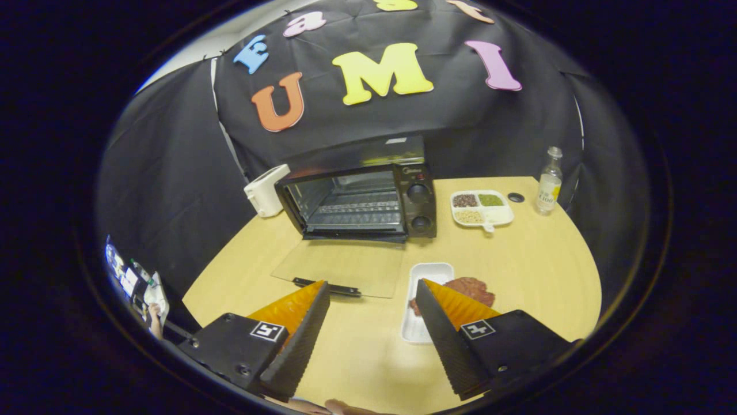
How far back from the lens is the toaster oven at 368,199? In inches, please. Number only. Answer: 20.8
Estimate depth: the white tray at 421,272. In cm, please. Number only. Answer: 28.7
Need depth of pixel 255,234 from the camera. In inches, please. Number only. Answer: 23.0
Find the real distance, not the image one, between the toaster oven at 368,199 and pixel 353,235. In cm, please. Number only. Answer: 14.9
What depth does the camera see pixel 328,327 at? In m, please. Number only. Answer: 0.258
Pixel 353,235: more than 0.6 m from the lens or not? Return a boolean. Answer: False
